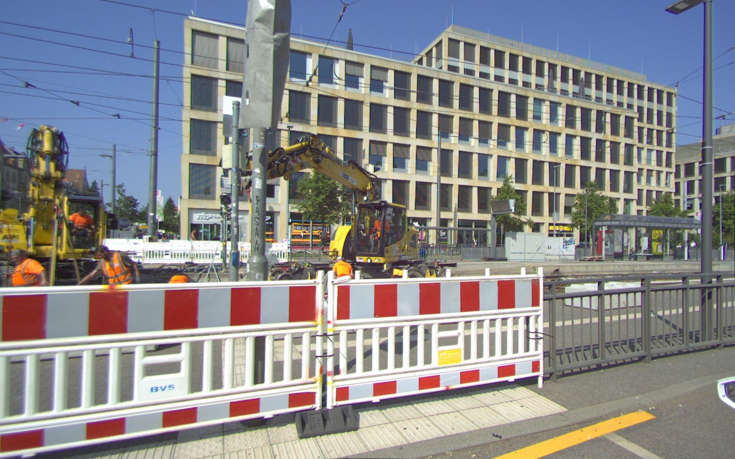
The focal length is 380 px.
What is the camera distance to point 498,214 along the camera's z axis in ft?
118

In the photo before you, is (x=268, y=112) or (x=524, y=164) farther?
(x=524, y=164)

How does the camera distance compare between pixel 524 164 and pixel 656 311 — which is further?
pixel 524 164

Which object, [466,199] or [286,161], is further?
[466,199]

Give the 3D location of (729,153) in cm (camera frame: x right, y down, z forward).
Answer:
(7212, -1528, 7562)

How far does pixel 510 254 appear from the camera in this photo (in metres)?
22.8

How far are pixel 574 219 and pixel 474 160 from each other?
12442mm

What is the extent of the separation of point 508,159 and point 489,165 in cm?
277

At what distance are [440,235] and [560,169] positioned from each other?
1955 cm

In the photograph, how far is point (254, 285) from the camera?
14.4 m

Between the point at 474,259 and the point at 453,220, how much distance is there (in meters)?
20.8

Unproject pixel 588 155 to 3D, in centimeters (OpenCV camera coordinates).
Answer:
(2914, -990, 5040)

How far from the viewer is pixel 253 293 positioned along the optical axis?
12763 millimetres

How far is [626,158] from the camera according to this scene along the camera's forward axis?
176ft

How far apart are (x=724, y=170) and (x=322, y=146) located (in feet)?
323

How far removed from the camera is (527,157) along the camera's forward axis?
46341 millimetres

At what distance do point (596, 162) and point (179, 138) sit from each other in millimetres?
50468

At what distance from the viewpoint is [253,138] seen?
281cm

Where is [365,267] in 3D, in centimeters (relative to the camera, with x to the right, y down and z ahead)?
(-17, 110, 1217)

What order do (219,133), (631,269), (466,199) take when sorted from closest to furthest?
(219,133)
(631,269)
(466,199)

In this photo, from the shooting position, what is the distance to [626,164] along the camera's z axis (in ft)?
174

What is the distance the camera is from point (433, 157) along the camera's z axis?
136ft

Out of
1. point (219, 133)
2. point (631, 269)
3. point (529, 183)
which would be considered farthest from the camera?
point (529, 183)
